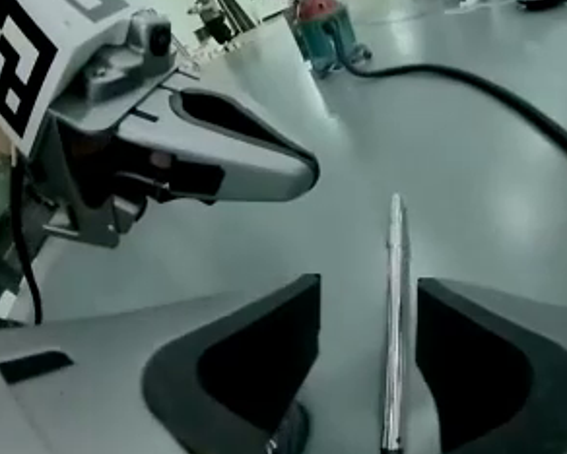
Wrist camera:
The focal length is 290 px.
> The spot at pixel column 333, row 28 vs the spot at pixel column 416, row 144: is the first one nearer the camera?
No
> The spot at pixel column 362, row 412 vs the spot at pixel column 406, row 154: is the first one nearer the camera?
Yes
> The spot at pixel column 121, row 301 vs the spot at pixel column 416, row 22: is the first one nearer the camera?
Yes
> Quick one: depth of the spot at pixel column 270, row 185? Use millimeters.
Close to 154 mm.
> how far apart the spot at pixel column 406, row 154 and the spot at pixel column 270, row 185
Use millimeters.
roughly 784 mm
